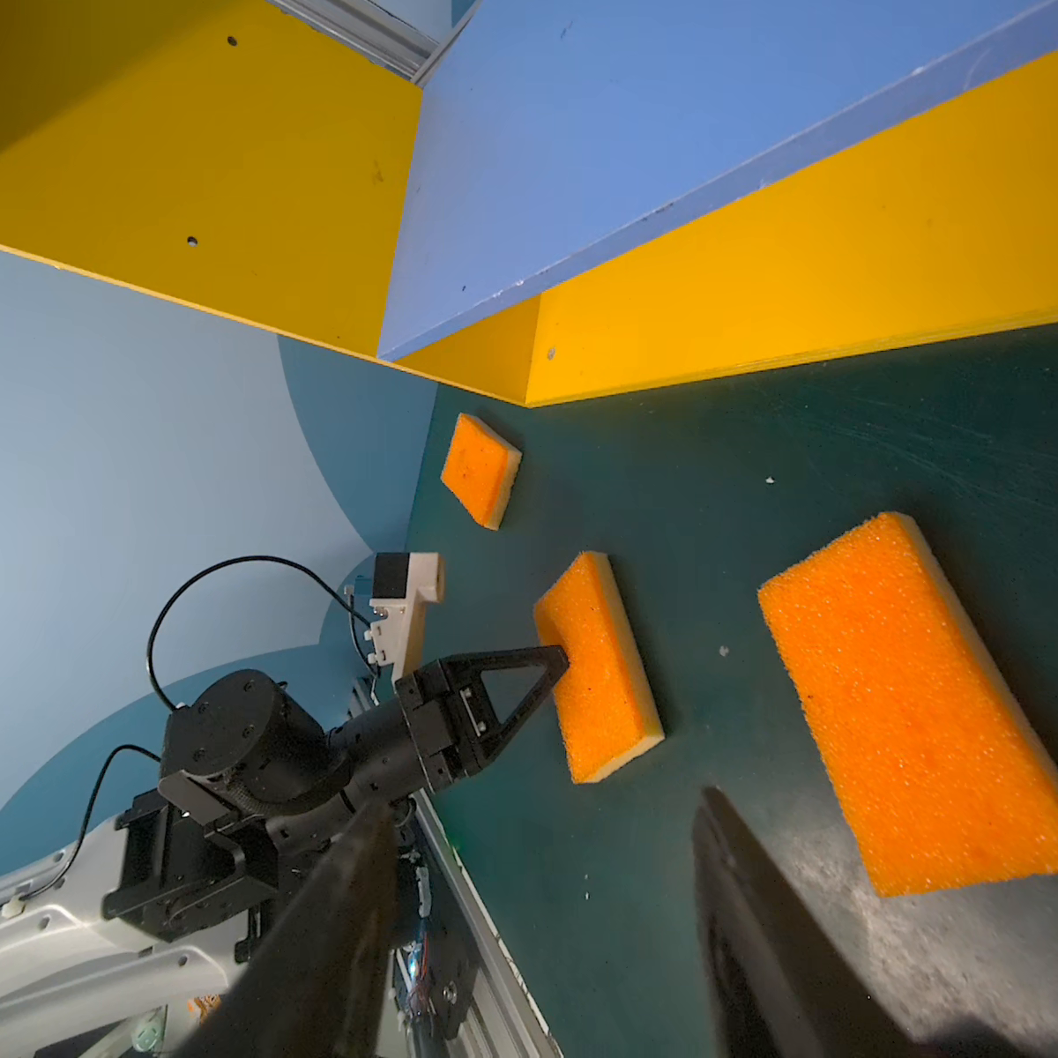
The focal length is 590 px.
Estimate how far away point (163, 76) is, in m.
0.37
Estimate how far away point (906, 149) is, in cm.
26.0
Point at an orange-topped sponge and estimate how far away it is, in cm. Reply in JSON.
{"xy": [481, 465], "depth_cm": 54.7}
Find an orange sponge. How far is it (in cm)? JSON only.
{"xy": [957, 802], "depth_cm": 19.8}
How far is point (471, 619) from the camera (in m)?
0.55
